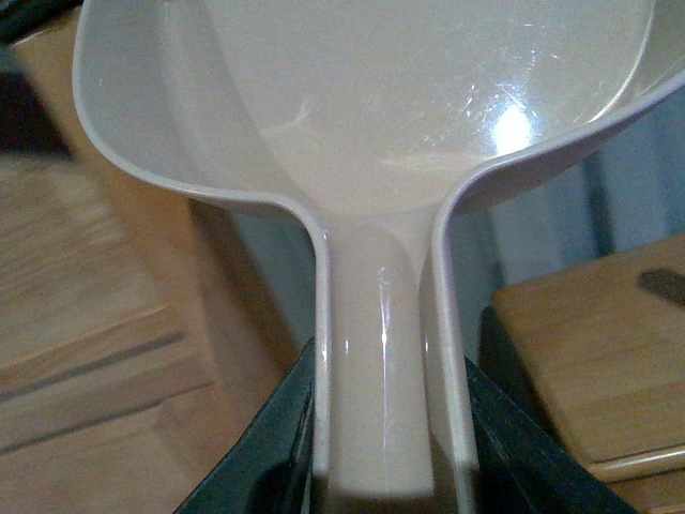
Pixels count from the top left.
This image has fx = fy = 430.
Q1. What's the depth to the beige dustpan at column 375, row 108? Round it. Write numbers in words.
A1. eighteen centimetres

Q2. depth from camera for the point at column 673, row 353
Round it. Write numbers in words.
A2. fifty-two centimetres

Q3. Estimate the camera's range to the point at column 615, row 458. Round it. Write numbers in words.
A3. forty-four centimetres

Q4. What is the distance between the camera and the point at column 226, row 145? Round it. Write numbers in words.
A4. nineteen centimetres

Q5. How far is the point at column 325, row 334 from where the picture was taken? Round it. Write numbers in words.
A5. eight centimetres

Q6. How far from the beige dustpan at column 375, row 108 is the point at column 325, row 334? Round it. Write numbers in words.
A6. thirteen centimetres

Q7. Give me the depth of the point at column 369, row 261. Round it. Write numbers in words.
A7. nine centimetres

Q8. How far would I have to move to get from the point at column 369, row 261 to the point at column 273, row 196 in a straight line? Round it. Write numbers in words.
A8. three centimetres

